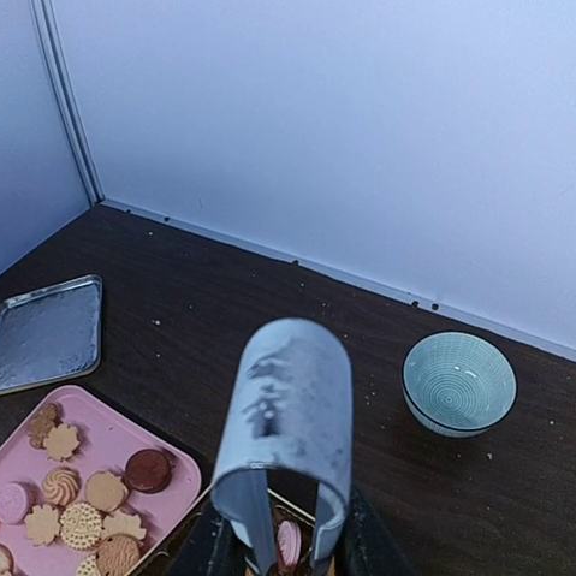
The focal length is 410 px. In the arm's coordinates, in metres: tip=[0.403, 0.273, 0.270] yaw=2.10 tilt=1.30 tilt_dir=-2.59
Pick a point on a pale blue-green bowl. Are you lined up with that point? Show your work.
Pale blue-green bowl: at (458, 376)
Where the gripper would land if lowered straight down: (290, 503)
Gap right in the image ≈ 0.159 m
Gap up in the image ≈ 0.198 m
Image right, in the arm's axes = (cos(yaw), sin(yaw)) = (cos(2.10), sin(2.10)) = (-0.505, 0.863)
Image up, in the arm's axes = (-sin(yaw), cos(yaw)) = (-0.863, -0.505)
Move = gap right · image right + gap up · image up = 0.159 · (-0.505, 0.863) + 0.198 · (-0.863, -0.505) = (-0.251, 0.037) m
New position = tip + move = (0.403, 0.273) + (-0.251, 0.037) = (0.152, 0.310) m
Distance to move = √((-0.251)² + 0.037²) = 0.254 m
Lined up (within 0.02 m)? 0.254 ≥ 0.02, so no
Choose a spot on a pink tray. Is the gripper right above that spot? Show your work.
Pink tray: at (111, 437)
Where the gripper would land if lowered straight down: (290, 503)
Gap right in the image ≈ -0.198 m
Gap up in the image ≈ 0.154 m
Image right, in the arm's axes = (cos(yaw), sin(yaw)) = (cos(2.10), sin(2.10)) = (-0.505, 0.863)
Image up, in the arm's axes = (-sin(yaw), cos(yaw)) = (-0.863, -0.505)
Move = gap right · image right + gap up · image up = -0.198 · (-0.505, 0.863) + 0.154 · (-0.863, -0.505) = (-0.033, -0.249) m
New position = tip + move = (0.403, 0.273) + (-0.033, -0.249) = (0.370, 0.024) m
Distance to move = √((-0.033)² + (-0.249)²) = 0.251 m
Lined up (within 0.02 m)? 0.251 ≥ 0.02, so no
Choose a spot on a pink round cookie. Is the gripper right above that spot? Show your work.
Pink round cookie: at (11, 503)
Where the gripper would land if lowered straight down: (290, 503)
Gap right in the image ≈ -0.285 m
Gap up in the image ≈ 0.058 m
Image right, in the arm's axes = (cos(yaw), sin(yaw)) = (cos(2.10), sin(2.10)) = (-0.505, 0.863)
Image up, in the arm's axes = (-sin(yaw), cos(yaw)) = (-0.863, -0.505)
Move = gap right · image right + gap up · image up = -0.285 · (-0.505, 0.863) + 0.058 · (-0.863, -0.505) = (0.094, -0.275) m
New position = tip + move = (0.403, 0.273) + (0.094, -0.275) = (0.497, -0.002) m
Distance to move = √(0.094² + (-0.275)²) = 0.291 m
Lined up (within 0.02 m)? 0.291 ≥ 0.02, so no
